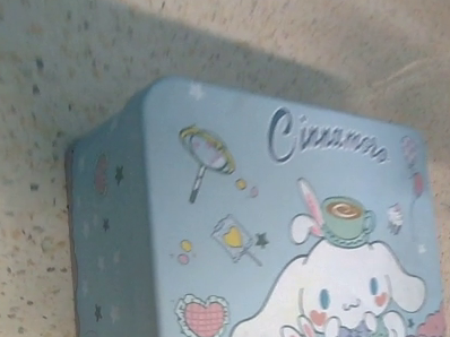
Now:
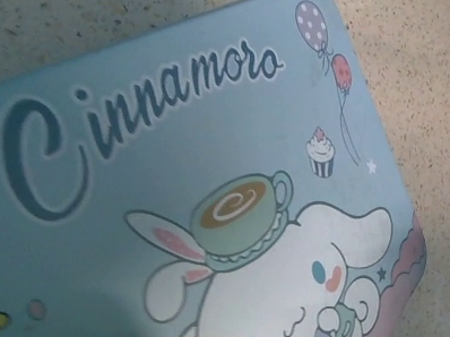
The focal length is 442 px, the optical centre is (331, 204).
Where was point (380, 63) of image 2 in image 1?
hidden
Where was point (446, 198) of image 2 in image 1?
out of view
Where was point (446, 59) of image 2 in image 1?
out of view
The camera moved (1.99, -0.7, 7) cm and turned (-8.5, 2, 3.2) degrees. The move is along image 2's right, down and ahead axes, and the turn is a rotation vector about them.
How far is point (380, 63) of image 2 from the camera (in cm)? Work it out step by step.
In image 1: hidden, so can't triangulate
Depth by eye ~ 32.5 cm
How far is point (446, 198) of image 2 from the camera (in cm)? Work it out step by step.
In image 1: out of view, so can't triangulate
Depth by eye ~ 38.9 cm
